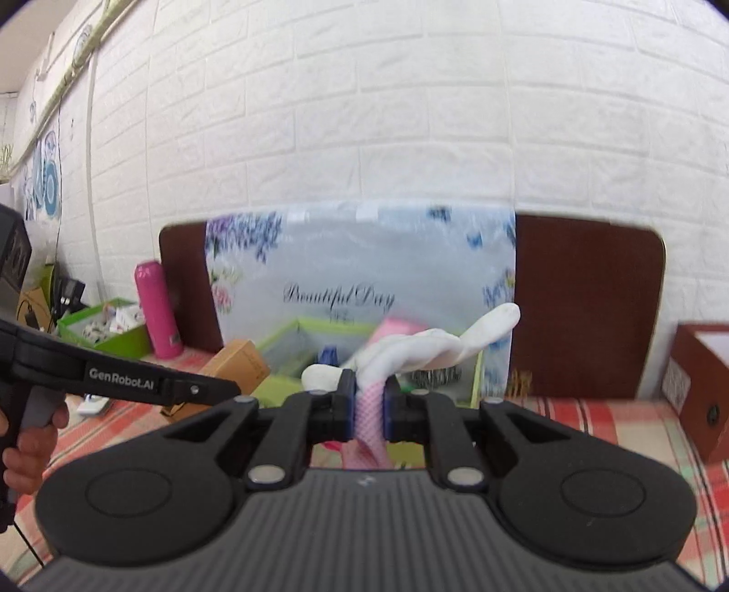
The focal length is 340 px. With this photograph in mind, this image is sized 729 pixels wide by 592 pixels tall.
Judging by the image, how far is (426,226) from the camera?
0.406 m

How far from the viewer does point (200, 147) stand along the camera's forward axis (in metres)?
0.521

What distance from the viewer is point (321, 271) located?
0.474 meters

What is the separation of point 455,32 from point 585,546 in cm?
49.4

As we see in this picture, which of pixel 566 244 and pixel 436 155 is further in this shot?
pixel 436 155

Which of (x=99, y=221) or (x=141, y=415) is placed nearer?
(x=141, y=415)

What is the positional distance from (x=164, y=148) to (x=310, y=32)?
1.231 ft

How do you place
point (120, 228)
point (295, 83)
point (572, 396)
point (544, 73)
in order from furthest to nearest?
point (120, 228) > point (295, 83) > point (572, 396) > point (544, 73)

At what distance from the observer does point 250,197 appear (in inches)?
20.14

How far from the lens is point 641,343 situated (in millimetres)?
336

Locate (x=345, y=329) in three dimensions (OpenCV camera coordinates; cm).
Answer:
(-2.8, 4.9, 48.1)

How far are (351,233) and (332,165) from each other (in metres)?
0.104

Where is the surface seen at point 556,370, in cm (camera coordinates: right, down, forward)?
(25.5, 10.1, 39.3)

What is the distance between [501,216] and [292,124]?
1.065 ft

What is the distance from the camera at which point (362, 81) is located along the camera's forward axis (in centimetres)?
39.8

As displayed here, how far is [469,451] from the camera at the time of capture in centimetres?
6.4

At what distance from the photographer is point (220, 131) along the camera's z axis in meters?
0.498

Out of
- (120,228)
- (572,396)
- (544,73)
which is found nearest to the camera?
(544,73)

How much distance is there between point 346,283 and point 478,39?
38.2 cm

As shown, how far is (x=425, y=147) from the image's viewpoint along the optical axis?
1.312ft

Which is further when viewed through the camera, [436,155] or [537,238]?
[436,155]

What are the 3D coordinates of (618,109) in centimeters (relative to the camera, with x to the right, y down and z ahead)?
(32.1, -23.4, 28.9)

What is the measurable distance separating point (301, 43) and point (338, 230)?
306mm
